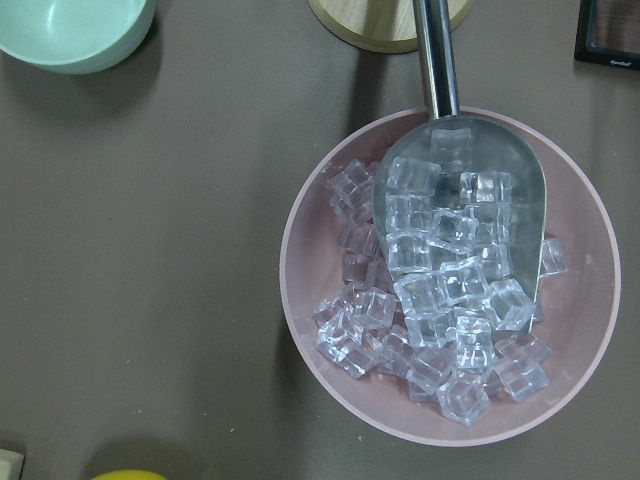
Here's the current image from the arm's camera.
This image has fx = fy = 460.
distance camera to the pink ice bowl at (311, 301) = 0.318 meters
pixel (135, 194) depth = 0.376 meters
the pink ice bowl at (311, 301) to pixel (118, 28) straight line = 0.278 meters
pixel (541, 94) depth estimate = 0.380 meters
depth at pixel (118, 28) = 0.381 meters
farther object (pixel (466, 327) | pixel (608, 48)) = Pixel (608, 48)
